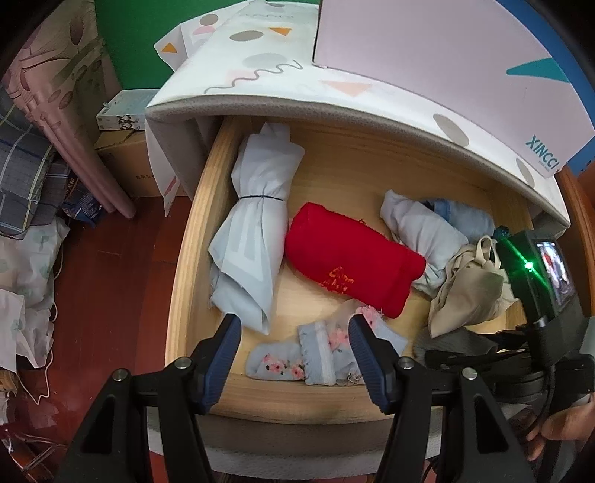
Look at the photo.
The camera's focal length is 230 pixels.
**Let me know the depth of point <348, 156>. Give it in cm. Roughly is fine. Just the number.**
26

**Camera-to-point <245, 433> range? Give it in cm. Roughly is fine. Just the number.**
10

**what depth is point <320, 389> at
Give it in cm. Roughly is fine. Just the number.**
16

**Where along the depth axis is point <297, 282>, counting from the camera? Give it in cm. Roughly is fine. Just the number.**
21

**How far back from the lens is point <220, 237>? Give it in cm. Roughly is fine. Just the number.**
16

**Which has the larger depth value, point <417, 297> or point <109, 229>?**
point <109, 229>

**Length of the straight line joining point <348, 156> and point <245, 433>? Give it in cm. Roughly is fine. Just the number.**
29

